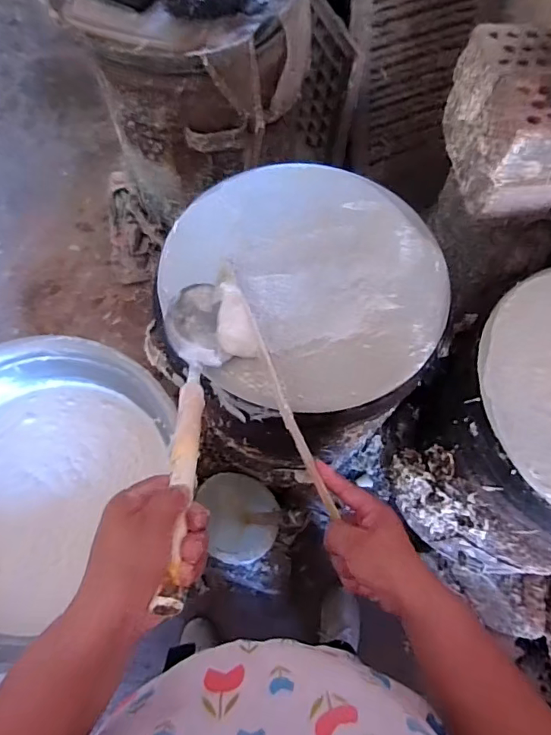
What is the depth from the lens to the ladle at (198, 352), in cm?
44.0
